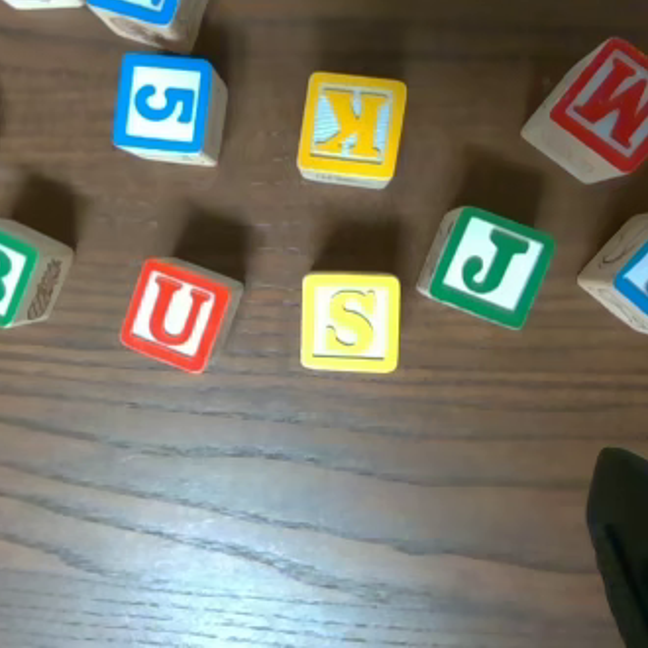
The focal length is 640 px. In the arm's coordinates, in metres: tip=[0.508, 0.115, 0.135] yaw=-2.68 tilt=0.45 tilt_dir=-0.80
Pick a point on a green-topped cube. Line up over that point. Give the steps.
Green-topped cube: at (489, 258)
Where the gripper would land: (302, 388)
Error right in the picture: about 0.058 m
Error up in the picture: about 0.046 m
Picture right, in the arm's axes = (cos(yaw), sin(yaw)) = (cos(-2.68), sin(-2.68)) = (-0.895, -0.445)
Picture up, in the arm's axes = (-sin(yaw), cos(yaw)) = (0.445, -0.895)
Move = error right * picture right + error up * picture up = 0.058 * (-0.895, -0.445) + 0.046 * (0.445, -0.895) = (-0.031, -0.067) m
New position = tip + move = (0.508, 0.115) + (-0.031, -0.067) = (0.477, 0.048) m
Distance to move = sqrt((-0.031)^2 + (-0.067)^2) = 0.074 m
Lined up before the move (within 0.02 m)? 0.074 >= 0.02, so no
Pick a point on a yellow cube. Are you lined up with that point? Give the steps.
Yellow cube: at (350, 332)
Where the gripper would land: (302, 388)
Error right in the picture: about 0.017 m
Error up in the picture: about 0.023 m
Picture right, in the arm's axes = (cos(yaw), sin(yaw)) = (cos(-2.68), sin(-2.68)) = (-0.895, -0.445)
Picture up, in the arm's axes = (-sin(yaw), cos(yaw)) = (0.445, -0.895)
Move = error right * picture right + error up * picture up = 0.017 * (-0.895, -0.445) + 0.023 * (0.445, -0.895) = (-0.005, -0.028) m
New position = tip + move = (0.508, 0.115) + (-0.005, -0.028) = (0.503, 0.087) m
Distance to move = sqrt((-0.005)^2 + (-0.028)^2) = 0.028 m
Lined up (within 0.02 m)? 0.028 >= 0.02, so no
